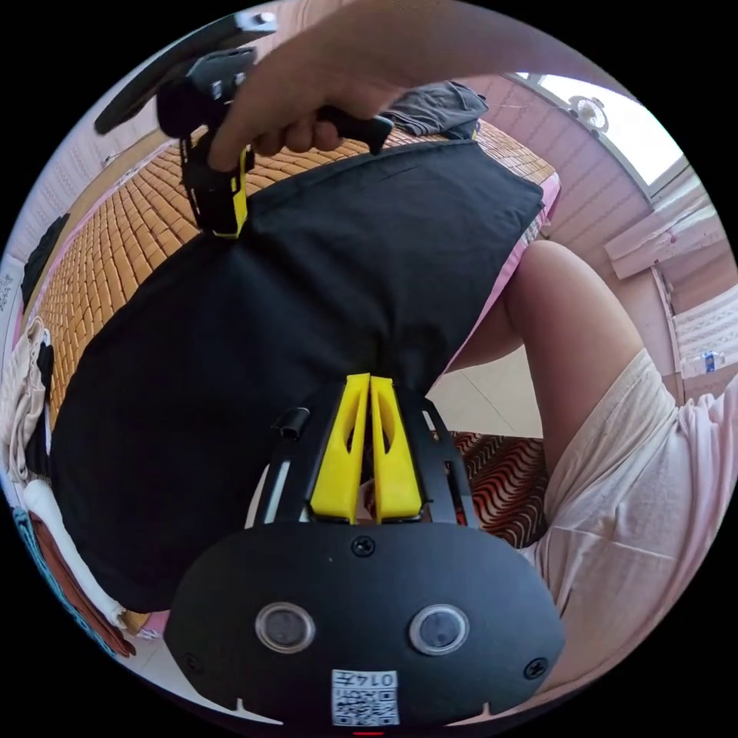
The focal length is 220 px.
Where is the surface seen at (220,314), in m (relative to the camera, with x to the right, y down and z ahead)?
(-0.116, -0.046, 0.137)

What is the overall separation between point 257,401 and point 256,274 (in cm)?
9.9

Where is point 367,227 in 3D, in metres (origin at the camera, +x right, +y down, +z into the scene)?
(-0.005, -0.142, 0.179)

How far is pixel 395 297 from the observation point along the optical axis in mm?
174

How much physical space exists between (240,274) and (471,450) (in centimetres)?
50.1

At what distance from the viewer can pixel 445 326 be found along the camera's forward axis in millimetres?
184

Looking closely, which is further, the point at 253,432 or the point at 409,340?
the point at 409,340

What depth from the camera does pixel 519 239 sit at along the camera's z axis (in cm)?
27.0

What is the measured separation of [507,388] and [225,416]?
1013mm

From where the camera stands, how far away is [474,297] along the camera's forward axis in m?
0.200

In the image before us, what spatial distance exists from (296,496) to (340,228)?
207 mm

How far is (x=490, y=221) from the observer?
23.7cm

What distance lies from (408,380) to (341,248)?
0.417 ft

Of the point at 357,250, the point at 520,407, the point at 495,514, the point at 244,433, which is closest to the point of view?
the point at 244,433

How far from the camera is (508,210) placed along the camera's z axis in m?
0.260

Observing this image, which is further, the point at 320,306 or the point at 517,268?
the point at 517,268

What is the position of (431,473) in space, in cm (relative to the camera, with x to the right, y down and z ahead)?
(2.1, 3.4, 7.0)

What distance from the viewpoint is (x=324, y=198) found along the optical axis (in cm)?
17.3

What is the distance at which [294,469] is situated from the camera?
0.069 metres

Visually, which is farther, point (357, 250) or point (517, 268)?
point (517, 268)

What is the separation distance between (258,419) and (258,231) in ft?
0.527

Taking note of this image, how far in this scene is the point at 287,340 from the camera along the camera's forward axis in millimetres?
145

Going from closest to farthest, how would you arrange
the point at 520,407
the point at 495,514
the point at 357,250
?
1. the point at 357,250
2. the point at 495,514
3. the point at 520,407
